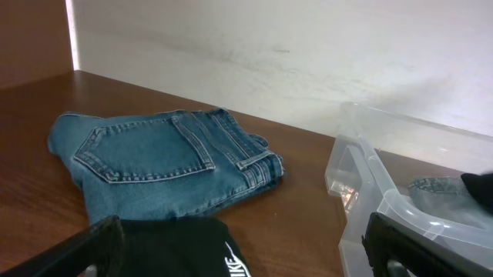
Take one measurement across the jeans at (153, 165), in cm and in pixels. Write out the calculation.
Actual size ≈ 28.0 cm
Edges: (67, 168), (281, 162)
Size in the image = sqrt((281 - 67)^2 + (168 - 162)^2) = 214 px
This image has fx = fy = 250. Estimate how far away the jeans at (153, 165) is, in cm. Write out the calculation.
Depth = focal length * actual size / size in the image = 250 * 28.0 / 214 = 32.7 cm
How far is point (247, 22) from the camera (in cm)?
54.6
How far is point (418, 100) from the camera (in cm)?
54.8
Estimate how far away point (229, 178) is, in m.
0.33
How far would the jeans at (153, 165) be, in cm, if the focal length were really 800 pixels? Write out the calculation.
Depth = focal length * actual size / size in the image = 800 * 28.0 / 214 = 104.7 cm
